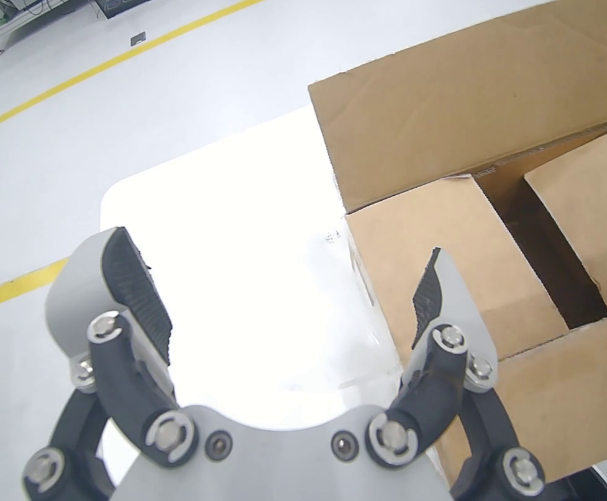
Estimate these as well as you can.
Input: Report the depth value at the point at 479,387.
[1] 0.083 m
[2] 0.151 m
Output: 1
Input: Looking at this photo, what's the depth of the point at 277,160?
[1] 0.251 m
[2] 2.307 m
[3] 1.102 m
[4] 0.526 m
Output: 4
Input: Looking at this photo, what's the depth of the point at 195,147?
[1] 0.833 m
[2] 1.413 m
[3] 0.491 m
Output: 2
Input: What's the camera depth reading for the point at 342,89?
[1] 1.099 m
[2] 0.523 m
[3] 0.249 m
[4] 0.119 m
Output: 3
